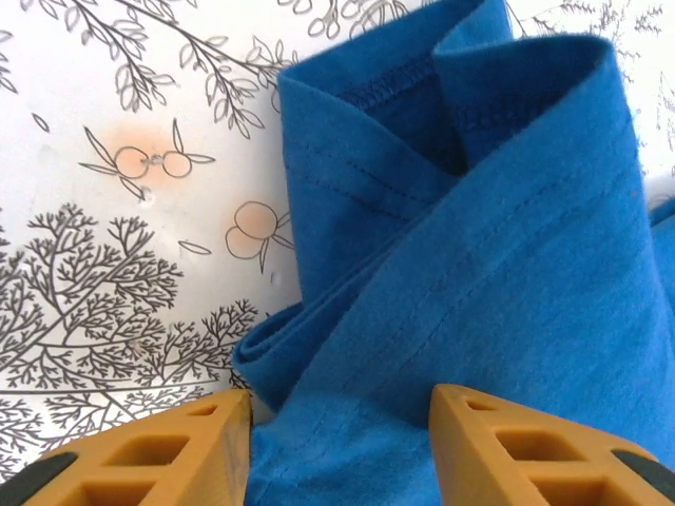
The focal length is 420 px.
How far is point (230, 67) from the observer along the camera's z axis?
93 millimetres

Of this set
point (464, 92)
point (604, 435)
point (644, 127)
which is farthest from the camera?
point (644, 127)

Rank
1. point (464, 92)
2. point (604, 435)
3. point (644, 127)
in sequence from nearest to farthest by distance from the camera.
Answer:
point (604, 435) < point (464, 92) < point (644, 127)

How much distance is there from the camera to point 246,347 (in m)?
0.102

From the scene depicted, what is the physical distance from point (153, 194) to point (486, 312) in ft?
0.246

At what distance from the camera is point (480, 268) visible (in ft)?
0.259

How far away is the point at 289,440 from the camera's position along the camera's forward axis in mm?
92

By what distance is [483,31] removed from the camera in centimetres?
9.7

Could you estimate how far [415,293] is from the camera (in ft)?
0.265

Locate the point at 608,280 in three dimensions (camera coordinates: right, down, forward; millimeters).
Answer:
(54, 5, 81)

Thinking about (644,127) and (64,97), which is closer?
(64,97)

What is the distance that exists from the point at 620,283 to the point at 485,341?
0.029 m

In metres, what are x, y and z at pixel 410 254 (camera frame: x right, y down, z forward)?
(0.015, 0.000, 0.080)

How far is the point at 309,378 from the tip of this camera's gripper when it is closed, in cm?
1.2

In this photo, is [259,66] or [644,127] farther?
[644,127]

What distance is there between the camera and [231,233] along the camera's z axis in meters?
0.101

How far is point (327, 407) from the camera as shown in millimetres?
89

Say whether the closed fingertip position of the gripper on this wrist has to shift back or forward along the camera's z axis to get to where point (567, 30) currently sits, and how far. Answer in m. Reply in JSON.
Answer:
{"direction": "forward", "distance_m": 0.043}

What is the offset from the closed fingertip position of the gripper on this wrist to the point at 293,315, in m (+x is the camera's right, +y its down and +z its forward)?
(-0.012, -0.019, 0.014)

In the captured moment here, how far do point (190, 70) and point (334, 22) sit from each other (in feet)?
0.123

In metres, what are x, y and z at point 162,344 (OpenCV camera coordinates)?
(-0.041, 0.022, 0.100)

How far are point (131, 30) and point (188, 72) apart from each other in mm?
13

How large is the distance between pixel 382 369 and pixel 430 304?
0.056ft

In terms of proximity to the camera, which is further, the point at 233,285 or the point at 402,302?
the point at 233,285

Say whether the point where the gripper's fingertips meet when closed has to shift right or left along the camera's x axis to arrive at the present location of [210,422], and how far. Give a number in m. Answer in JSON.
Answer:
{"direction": "left", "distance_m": 0.024}

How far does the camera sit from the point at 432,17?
0.348 ft
